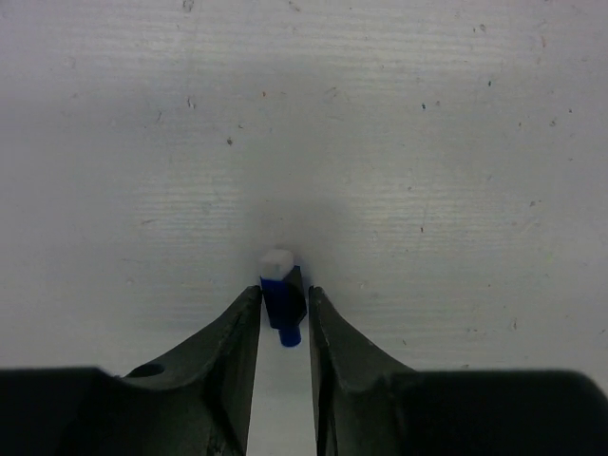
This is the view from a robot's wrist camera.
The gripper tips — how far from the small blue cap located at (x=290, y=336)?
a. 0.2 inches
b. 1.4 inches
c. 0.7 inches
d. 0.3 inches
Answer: c
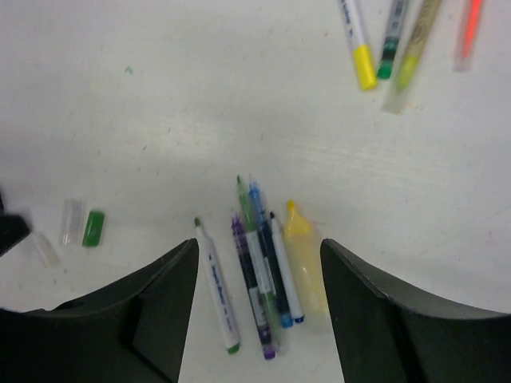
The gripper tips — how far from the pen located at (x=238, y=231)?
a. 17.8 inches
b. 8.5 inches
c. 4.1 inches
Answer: c
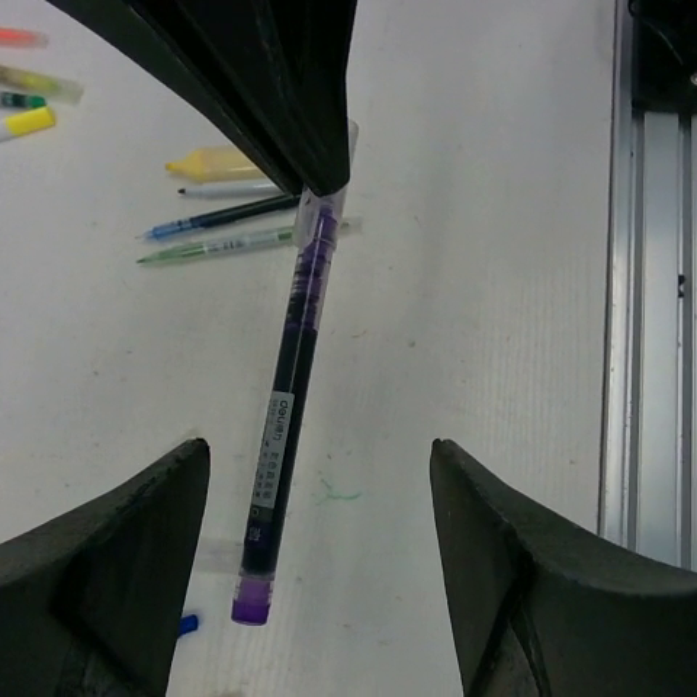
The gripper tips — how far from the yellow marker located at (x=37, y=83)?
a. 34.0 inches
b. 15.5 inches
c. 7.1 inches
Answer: b
